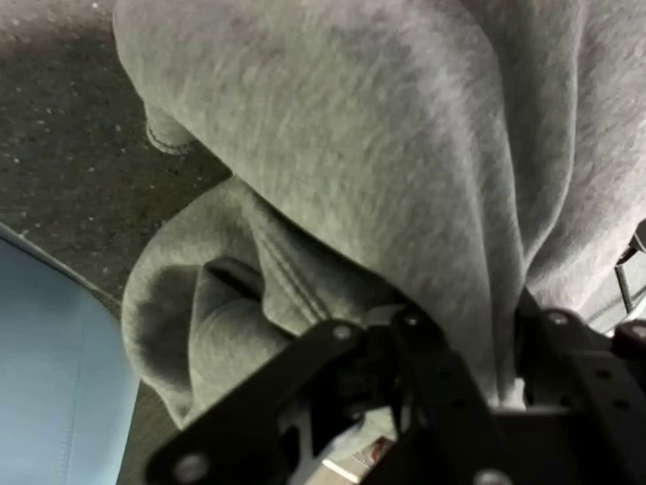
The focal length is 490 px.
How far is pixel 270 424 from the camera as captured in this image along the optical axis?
0.09 m

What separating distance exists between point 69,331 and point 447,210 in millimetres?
451

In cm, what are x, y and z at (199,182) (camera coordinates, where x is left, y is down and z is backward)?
(6.9, -3.3, -28.4)

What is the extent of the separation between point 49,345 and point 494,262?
1.381 feet

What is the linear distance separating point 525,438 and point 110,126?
0.777 feet

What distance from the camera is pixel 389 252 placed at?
12.6 centimetres

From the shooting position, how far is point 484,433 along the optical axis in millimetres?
76

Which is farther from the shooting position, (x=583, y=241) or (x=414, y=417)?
(x=583, y=241)

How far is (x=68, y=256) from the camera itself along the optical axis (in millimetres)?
268

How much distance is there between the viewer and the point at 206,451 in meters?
0.08

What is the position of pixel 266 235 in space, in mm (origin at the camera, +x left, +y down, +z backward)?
(17, -2, -148)

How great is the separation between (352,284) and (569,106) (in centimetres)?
7.8

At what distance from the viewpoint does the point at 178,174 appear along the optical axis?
277 mm

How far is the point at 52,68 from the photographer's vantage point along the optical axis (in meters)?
0.23

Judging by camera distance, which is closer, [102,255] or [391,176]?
[391,176]

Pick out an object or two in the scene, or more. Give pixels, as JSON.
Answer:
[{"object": "coat", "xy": [362, 147]}]

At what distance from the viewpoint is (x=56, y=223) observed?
0.851 feet
